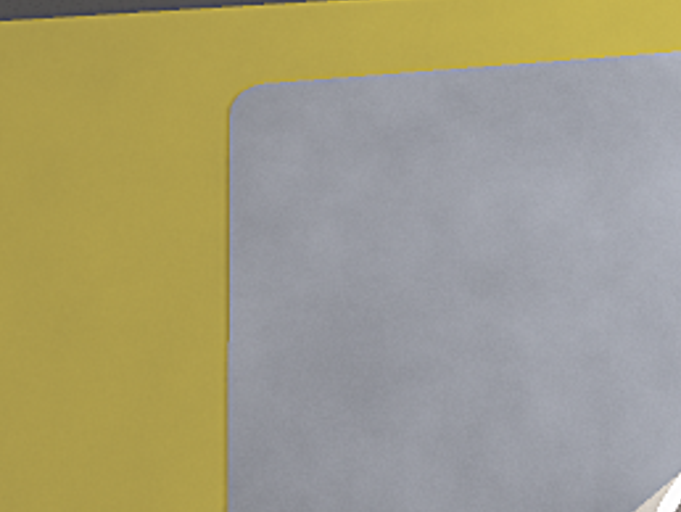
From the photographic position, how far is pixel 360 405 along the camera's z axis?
284 mm

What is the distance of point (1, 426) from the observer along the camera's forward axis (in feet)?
0.948

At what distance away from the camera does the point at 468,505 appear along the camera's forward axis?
27.1 centimetres

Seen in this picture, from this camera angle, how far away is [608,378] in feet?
0.925

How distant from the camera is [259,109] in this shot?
1.073ft
